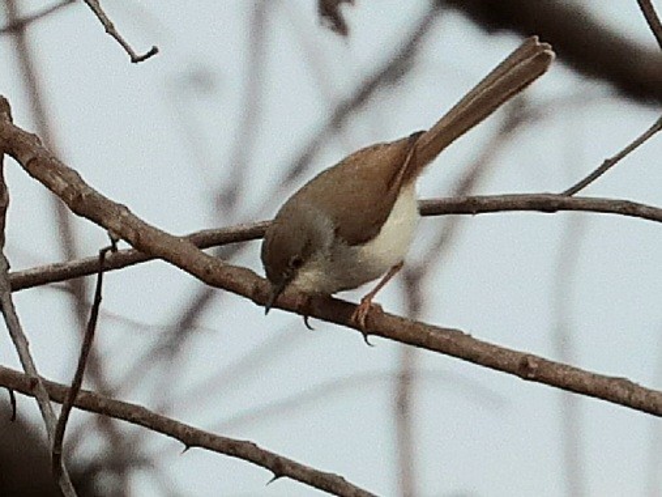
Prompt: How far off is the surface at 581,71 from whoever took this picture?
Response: 55.3 cm

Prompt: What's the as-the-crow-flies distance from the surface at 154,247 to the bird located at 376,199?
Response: 13.9 cm

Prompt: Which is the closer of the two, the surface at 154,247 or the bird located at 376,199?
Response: The surface at 154,247

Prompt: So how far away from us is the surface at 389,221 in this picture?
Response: 52.6 cm

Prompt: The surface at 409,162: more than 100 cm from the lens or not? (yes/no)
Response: No

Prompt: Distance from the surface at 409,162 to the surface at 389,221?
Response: 2.4 cm

